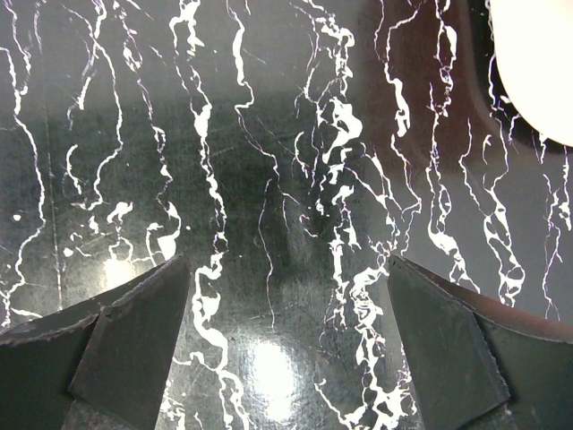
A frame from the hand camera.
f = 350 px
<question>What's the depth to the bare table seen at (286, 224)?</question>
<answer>roughly 30.5 cm</answer>
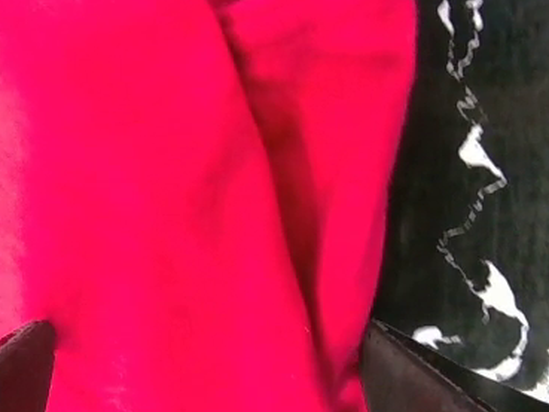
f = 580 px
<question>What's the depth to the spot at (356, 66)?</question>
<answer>roughly 12.4 cm</answer>
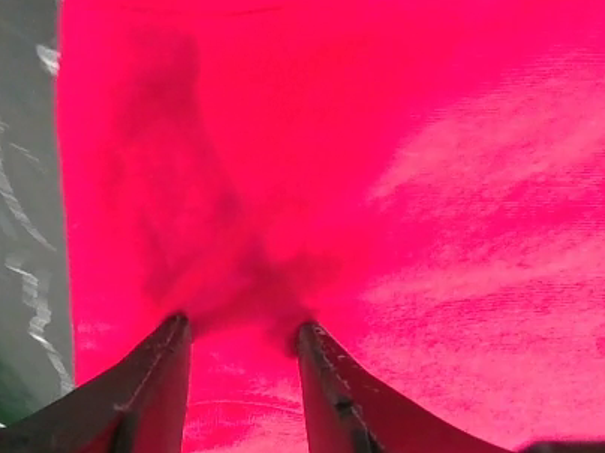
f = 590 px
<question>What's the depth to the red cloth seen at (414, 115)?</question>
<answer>roughly 12.3 cm</answer>
